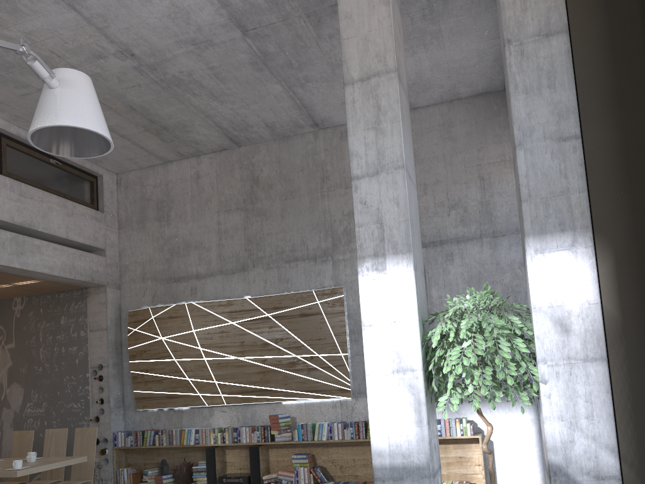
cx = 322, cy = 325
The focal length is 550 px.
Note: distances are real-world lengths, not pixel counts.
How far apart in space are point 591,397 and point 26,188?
7048 mm

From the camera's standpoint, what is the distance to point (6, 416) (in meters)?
8.92

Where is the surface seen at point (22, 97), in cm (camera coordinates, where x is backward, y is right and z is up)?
(-649, -352, 267)

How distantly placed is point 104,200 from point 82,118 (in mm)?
6066

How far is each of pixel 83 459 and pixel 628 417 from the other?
5.79 m

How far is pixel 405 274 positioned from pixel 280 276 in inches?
166

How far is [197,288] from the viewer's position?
8.33 meters

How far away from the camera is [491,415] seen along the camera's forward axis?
6.86 m

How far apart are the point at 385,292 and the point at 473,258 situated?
139 inches

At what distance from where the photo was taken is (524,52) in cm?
372

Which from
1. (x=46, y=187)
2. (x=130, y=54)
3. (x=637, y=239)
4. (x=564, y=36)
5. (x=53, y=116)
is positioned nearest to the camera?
(x=53, y=116)

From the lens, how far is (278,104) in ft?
23.2

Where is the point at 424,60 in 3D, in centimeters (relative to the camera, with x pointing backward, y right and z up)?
(-628, 116, 301)

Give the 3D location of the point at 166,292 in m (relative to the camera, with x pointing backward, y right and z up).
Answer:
(-8.49, -2.40, 0.50)

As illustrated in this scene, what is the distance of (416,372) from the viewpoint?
381 centimetres

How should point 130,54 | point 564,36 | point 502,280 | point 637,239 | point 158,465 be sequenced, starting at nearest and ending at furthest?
point 637,239 < point 564,36 < point 130,54 < point 502,280 < point 158,465

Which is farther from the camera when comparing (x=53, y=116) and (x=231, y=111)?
(x=231, y=111)

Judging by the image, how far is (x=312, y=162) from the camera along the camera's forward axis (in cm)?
786

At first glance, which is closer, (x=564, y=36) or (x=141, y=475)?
(x=564, y=36)

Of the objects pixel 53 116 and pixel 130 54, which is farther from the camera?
pixel 130 54

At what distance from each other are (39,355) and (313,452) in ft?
15.5

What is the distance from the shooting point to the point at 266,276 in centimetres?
797

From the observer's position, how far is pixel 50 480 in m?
7.13
